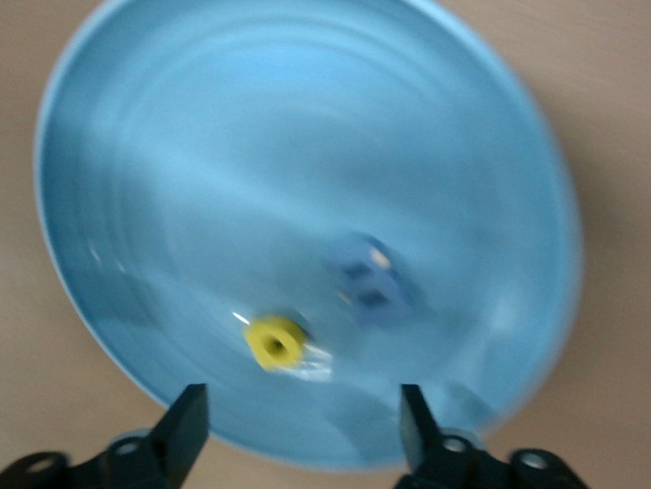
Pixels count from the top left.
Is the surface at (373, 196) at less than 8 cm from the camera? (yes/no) no
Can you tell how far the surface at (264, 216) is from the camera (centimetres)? 15.6 cm
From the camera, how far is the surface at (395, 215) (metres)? 0.142 m
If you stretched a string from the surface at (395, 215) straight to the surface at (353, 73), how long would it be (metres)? 0.050 m
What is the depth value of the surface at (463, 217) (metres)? 0.135 m
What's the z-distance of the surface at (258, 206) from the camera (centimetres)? 15.5 cm
